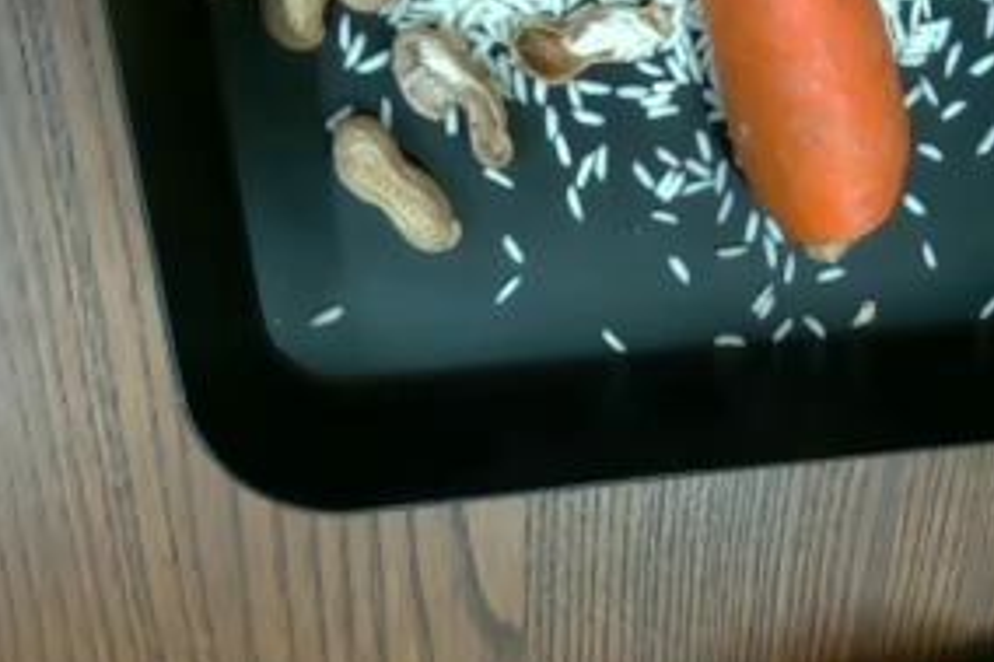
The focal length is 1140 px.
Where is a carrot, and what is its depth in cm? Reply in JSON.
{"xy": [799, 33], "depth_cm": 18.7}
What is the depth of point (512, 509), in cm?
25.1
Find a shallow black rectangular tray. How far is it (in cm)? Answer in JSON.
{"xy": [449, 408], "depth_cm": 22.7}
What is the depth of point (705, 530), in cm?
26.3
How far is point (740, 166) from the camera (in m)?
0.21
